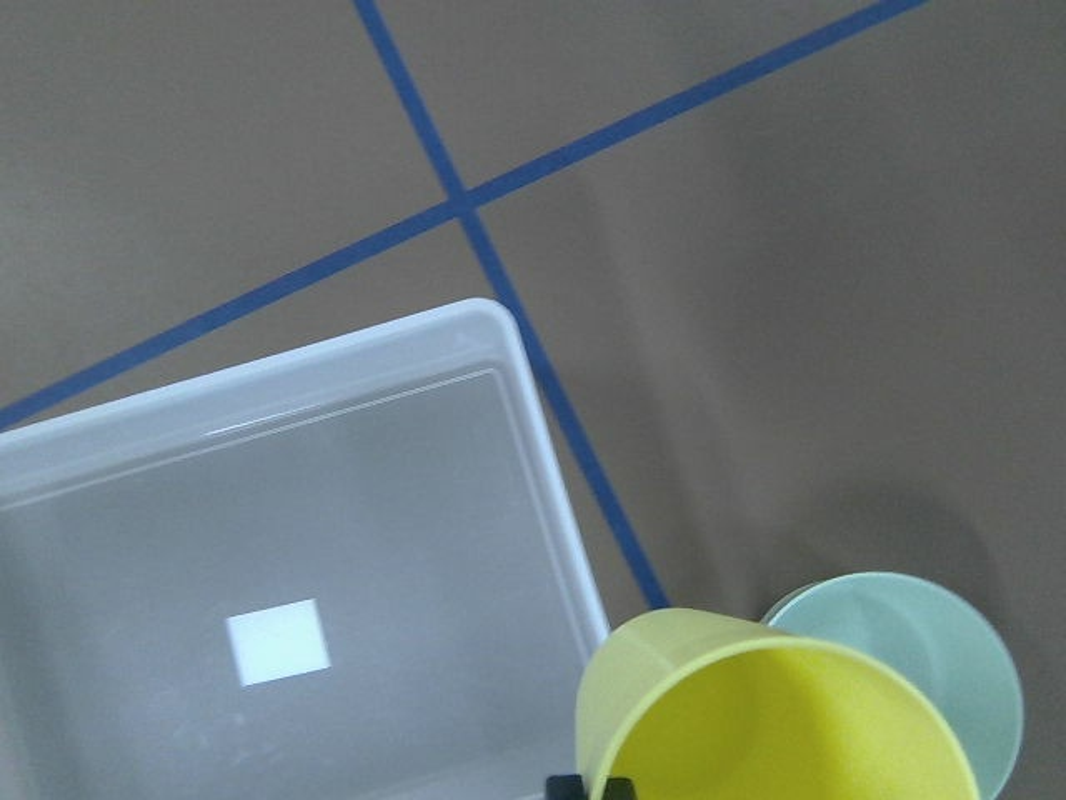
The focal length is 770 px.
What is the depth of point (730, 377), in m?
0.379
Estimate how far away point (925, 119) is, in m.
0.382
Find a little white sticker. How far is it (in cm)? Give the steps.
Position in the image: (278, 642)
Endpoints: (234, 652), (322, 632)
Size in pixels = √((322 - 234)² + (652 - 632)²) = 90 px
Physical size ≈ 4.5 cm
Distance = focal length · physical size / size in pixels = 770 · 4.5 / 90 = 38.5 cm
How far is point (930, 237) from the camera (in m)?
0.379
